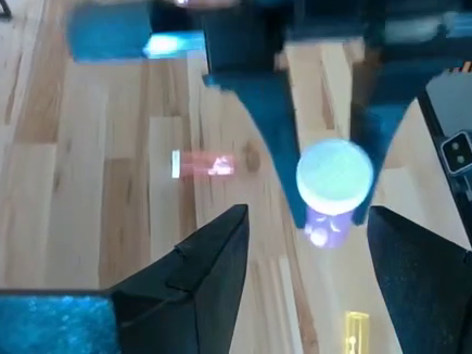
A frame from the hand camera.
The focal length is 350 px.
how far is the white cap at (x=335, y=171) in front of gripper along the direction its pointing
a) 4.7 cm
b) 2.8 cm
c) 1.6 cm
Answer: c
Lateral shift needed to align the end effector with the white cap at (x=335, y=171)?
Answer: 0.8 cm to the right
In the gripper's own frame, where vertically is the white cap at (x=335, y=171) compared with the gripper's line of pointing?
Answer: 1.1 cm up
